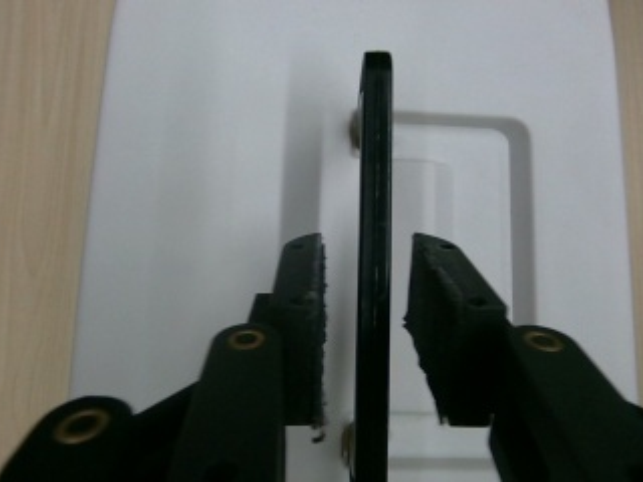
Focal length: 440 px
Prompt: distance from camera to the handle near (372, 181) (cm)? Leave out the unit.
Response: 11.7

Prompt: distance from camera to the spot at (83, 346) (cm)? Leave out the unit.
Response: 27.3

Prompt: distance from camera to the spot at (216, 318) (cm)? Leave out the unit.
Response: 27.5

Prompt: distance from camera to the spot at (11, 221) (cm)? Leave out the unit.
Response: 28.6

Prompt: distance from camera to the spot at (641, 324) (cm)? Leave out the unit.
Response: 27.9

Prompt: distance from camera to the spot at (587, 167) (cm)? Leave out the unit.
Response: 29.4

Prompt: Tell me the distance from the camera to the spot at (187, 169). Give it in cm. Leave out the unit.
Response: 29.0

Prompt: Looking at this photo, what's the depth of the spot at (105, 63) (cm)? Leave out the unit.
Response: 30.0

